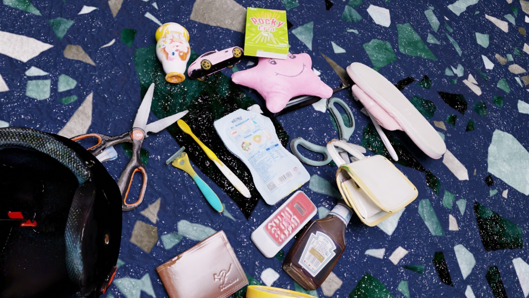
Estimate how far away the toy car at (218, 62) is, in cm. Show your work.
Edge pixels: (187, 73), (243, 50)
True size across the view ≈ 11.8 cm
Size in pixels = sqrt((243 - 187)^2 + (73 - 50)^2) = 61 px
Focal length ≈ 380 px
Distance = focal length * true size / size in pixels = 380 * 11.8 / 61 = 73.5 cm
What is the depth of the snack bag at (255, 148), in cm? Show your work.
Edge pixels: (233, 111), (291, 193)
True size across the view ≈ 18.8 cm
Size in pixels = sqrt((291 - 233)^2 + (193 - 111)^2) = 100 px
Distance = focal length * true size / size in pixels = 380 * 18.8 / 100 = 71.4 cm
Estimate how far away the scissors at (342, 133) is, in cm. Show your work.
Edge pixels: (348, 106), (301, 161)
True size across the view ≈ 15.0 cm
Size in pixels = sqrt((348 - 301)^2 + (161 - 106)^2) = 72 px
Distance = focal length * true size / size in pixels = 380 * 15.0 / 72 = 79.2 cm
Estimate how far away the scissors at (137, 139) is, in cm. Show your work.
Edge pixels: (74, 140), (154, 83)
True size across the view ≈ 16.3 cm
Size in pixels = sqrt((154 - 74)^2 + (140 - 83)^2) = 98 px
Distance = focal length * true size / size in pixels = 380 * 16.3 / 98 = 63.2 cm
